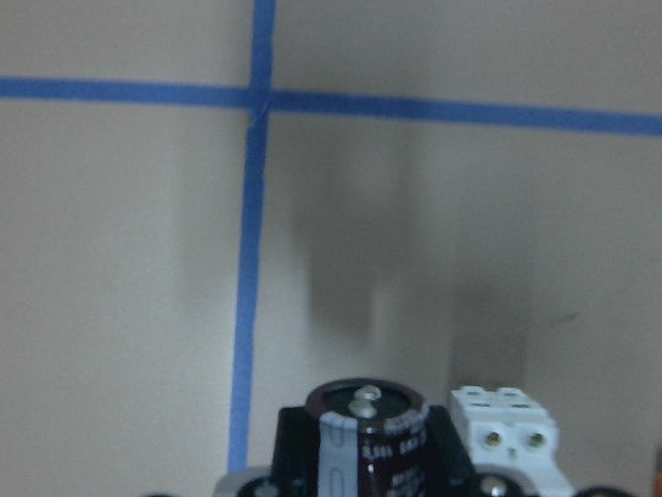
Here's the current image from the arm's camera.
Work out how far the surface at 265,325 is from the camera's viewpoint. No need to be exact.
254mm.
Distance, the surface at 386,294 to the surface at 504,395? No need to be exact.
67mm.
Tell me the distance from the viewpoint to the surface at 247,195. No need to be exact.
247mm.
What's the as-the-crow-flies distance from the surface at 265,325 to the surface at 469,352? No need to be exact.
92mm.
